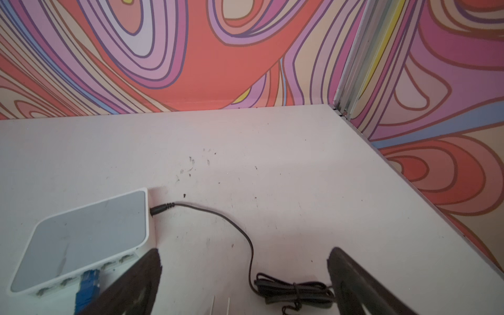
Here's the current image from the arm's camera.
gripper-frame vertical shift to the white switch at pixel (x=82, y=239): down by 2.2 inches
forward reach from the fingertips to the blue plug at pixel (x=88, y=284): 1.1 inches
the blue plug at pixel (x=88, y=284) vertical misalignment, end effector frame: down by 2.8 inches
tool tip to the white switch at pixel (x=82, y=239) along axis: 2.3 inches
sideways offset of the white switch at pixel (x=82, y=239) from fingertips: left by 6.1 inches
